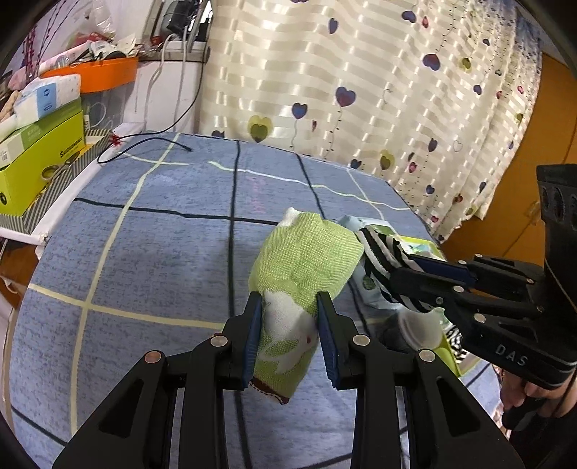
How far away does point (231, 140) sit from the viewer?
51.1cm

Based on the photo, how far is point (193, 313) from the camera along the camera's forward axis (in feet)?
0.658

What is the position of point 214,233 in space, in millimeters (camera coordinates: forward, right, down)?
(283, -96, -11)

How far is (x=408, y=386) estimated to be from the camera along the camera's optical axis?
0.060 m

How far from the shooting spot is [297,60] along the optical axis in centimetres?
41.3

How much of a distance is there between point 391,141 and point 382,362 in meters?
0.798

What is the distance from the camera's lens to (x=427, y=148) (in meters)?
0.730

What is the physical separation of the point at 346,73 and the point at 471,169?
723mm

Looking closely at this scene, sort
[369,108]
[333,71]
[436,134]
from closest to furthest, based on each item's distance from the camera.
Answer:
[333,71] → [369,108] → [436,134]

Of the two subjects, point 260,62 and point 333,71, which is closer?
point 260,62

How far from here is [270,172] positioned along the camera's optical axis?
17.89 inches

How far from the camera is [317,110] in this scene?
554mm

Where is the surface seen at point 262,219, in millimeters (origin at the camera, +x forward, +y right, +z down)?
(333, -37, -33)

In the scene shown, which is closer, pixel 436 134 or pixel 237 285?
pixel 237 285

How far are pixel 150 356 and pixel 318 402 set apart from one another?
179mm

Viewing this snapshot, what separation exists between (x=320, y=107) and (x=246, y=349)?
0.655 metres

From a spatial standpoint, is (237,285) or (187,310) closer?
(187,310)

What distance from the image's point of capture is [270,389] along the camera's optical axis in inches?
3.75

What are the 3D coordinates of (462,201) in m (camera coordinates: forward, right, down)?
(0.809, 0.845, -0.195)

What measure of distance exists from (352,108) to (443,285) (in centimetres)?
64.9

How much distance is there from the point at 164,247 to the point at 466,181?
115.3cm

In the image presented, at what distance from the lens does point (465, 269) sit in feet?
0.396

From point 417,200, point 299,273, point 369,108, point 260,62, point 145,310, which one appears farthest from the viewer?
point 417,200
